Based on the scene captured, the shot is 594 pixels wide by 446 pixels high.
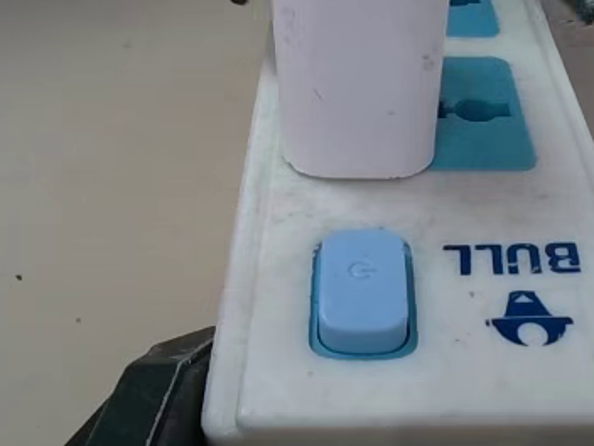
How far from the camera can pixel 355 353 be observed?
0.07m

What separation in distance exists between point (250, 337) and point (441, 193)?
1.36 inches

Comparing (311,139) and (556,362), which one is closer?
(556,362)

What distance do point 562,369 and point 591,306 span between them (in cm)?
1.0

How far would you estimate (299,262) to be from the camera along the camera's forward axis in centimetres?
8.6

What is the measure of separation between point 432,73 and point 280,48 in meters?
0.02

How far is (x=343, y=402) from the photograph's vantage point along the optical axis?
7.0 centimetres

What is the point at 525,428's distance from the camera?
6.7cm

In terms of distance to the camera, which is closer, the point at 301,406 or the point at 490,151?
the point at 301,406

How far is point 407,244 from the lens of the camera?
0.278ft

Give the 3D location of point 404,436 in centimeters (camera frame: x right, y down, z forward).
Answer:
(1.1, 2.3, 6.8)

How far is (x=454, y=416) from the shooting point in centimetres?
6.8

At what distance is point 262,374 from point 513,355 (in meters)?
0.03

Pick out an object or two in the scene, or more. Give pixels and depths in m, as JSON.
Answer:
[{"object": "blue switch", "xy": [361, 291], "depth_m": 0.077}]

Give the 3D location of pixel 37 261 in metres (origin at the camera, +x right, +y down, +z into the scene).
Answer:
(-0.051, 0.008, 0.138)

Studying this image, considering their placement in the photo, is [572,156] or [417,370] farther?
[572,156]

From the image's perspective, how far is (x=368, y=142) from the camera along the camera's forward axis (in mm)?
93

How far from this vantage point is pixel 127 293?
5.17 inches
